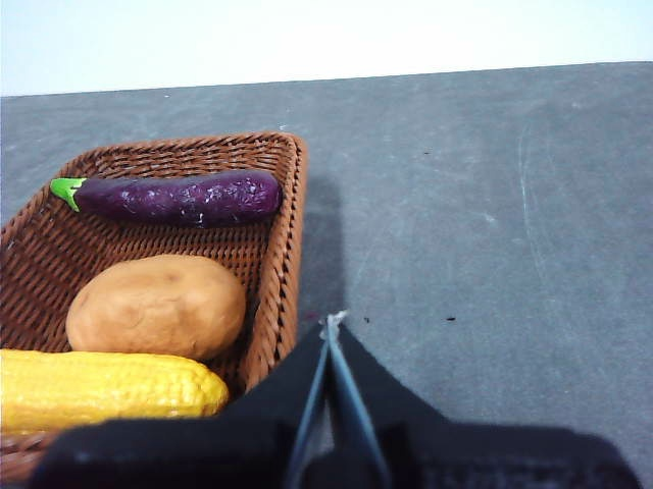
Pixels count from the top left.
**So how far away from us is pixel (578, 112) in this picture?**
Around 0.523 meters.

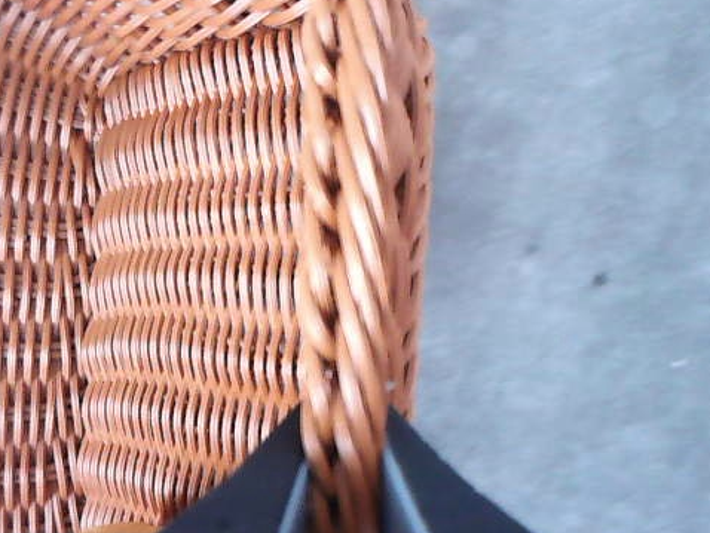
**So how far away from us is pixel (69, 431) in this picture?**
Around 0.224 meters.

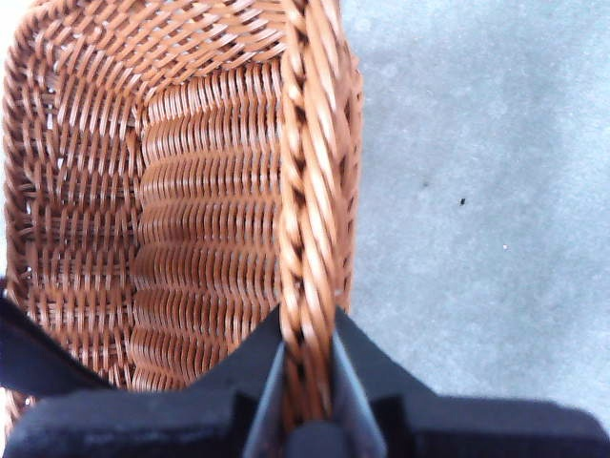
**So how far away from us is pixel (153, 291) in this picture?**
Around 0.226 meters.

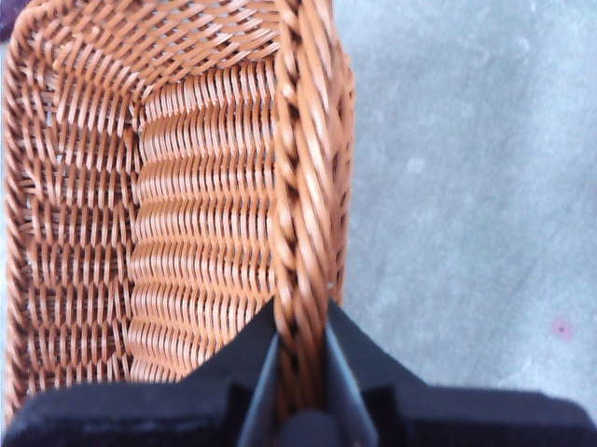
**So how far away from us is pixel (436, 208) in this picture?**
Around 0.263 meters.

